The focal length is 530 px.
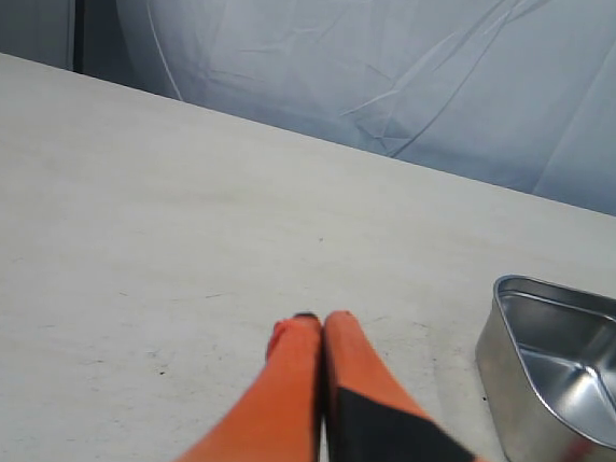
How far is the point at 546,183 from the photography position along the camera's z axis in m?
0.787

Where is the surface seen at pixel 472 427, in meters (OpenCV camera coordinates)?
(0.109, 0.129, 0.357)

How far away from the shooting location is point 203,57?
0.710 metres

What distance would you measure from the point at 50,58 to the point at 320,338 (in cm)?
109.8

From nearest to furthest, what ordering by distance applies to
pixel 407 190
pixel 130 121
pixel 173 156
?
pixel 173 156 < pixel 130 121 < pixel 407 190

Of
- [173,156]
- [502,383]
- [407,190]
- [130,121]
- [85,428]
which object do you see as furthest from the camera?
[407,190]

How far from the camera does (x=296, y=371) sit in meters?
0.090

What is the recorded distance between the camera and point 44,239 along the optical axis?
0.395m

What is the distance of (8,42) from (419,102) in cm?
78.4

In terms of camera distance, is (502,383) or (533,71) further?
(533,71)

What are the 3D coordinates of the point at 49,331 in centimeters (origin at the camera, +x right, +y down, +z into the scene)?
(-15.7, 6.0, 32.9)

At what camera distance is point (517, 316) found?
422 mm

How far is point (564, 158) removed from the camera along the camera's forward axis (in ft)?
2.506

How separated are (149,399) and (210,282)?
0.111m

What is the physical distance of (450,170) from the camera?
30.92 inches

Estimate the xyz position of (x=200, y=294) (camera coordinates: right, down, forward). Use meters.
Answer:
(-0.078, 0.046, 0.391)

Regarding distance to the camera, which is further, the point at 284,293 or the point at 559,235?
the point at 559,235

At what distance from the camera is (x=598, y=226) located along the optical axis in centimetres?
70.2

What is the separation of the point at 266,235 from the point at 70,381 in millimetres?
211

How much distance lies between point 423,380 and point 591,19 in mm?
541

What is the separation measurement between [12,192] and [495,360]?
0.389 m

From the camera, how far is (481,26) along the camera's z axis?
0.671 m

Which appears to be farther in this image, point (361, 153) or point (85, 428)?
point (361, 153)
